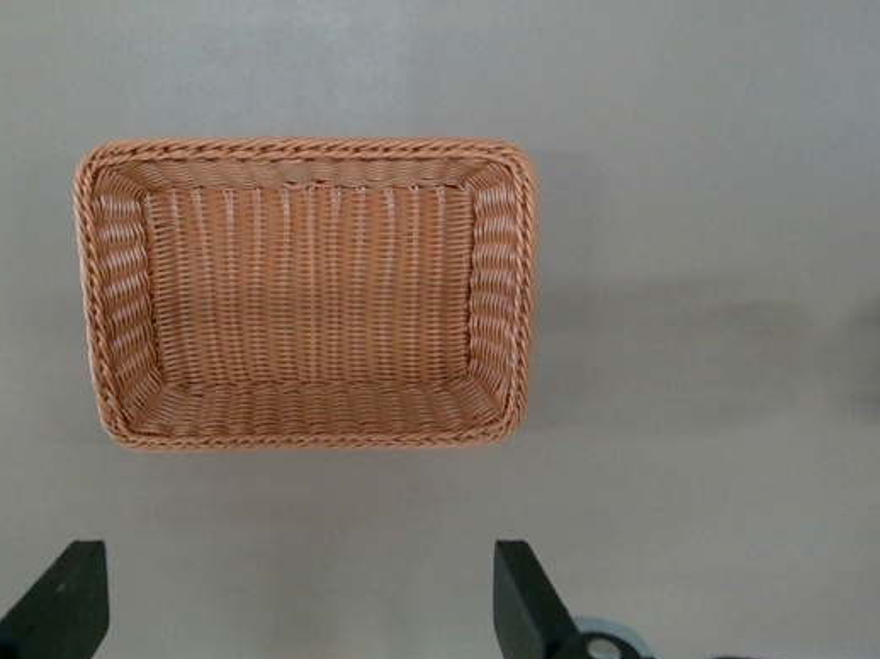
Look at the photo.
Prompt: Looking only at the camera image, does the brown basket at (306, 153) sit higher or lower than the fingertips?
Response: higher

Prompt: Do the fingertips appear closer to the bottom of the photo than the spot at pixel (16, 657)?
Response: no

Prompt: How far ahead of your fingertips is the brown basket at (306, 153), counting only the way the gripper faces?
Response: 0.335 m

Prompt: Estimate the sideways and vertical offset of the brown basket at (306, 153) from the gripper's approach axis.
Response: left 0.017 m; up 0.146 m

